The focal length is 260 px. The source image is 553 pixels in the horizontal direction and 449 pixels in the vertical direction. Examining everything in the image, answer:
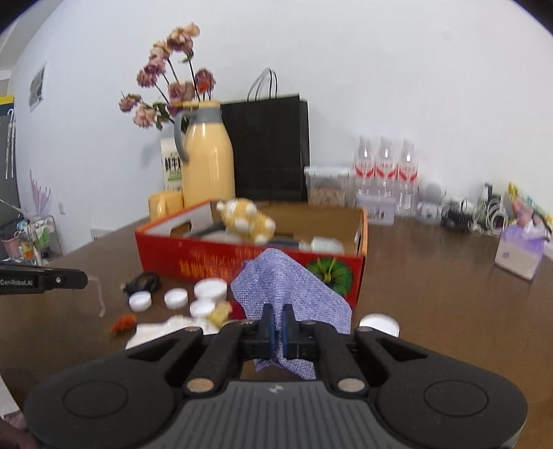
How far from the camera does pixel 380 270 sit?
0.38m

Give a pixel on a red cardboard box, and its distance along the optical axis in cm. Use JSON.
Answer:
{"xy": [207, 262], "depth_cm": 32.1}

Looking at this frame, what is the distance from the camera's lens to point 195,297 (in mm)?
314

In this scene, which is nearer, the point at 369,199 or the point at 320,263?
the point at 320,263

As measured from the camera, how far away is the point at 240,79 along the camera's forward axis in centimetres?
69.8

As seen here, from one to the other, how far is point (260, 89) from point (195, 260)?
0.64 meters

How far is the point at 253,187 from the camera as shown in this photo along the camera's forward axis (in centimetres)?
71.0

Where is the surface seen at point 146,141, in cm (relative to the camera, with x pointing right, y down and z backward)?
(-53.4, -44.3, -89.0)

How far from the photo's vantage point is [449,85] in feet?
1.66

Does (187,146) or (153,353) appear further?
(187,146)

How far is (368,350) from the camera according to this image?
0.08 m

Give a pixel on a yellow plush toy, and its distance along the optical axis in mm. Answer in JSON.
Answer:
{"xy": [247, 221], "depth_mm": 395}

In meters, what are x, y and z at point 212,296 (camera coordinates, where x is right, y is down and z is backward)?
(-0.076, 0.055, -0.295)

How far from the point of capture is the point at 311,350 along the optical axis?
0.293 ft

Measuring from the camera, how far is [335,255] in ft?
0.87

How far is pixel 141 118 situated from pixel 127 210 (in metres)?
0.59

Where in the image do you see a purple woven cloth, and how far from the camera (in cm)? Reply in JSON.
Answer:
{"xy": [294, 286], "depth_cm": 16.1}

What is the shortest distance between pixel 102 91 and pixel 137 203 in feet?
2.08

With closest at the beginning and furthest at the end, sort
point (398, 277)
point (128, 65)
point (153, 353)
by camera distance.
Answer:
1. point (153, 353)
2. point (398, 277)
3. point (128, 65)

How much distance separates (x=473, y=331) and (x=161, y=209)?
0.63m

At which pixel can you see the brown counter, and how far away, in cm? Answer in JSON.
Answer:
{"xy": [431, 276], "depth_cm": 35.1}
